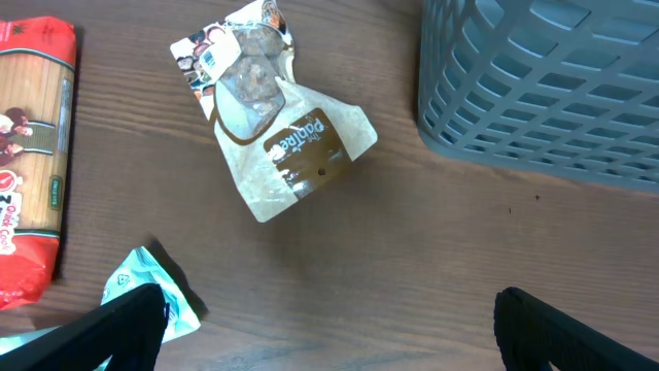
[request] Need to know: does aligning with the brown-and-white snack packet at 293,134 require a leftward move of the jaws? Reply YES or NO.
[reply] YES.
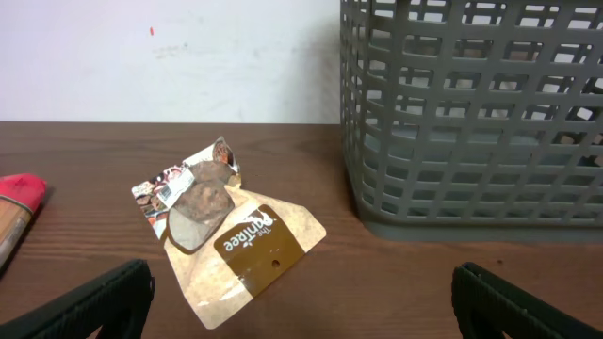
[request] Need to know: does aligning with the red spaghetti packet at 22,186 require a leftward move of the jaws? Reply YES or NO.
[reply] YES.
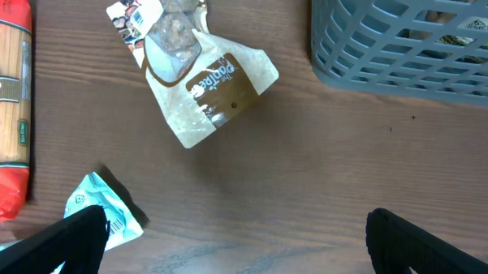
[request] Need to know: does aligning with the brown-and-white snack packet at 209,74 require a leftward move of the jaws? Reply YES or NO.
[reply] YES.
